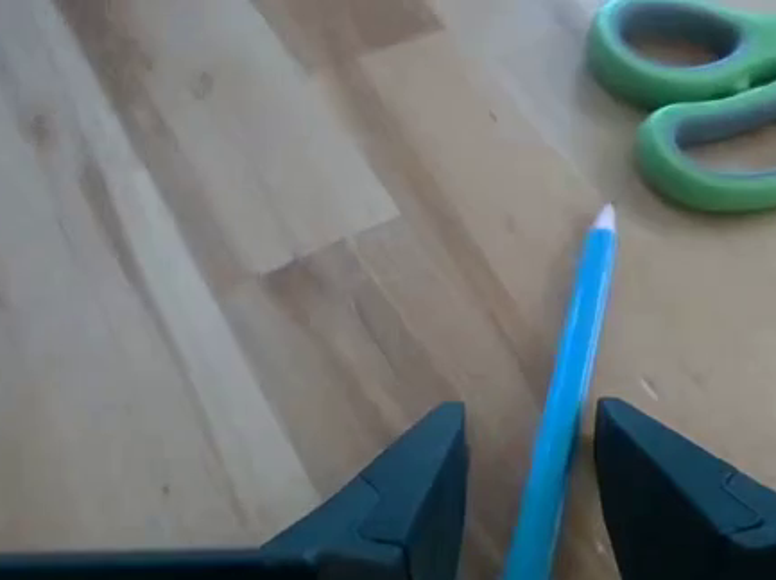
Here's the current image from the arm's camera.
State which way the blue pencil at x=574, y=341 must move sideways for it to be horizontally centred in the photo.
left

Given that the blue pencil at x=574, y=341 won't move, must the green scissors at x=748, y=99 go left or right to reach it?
left

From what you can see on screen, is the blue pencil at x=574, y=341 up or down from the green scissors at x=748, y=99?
down

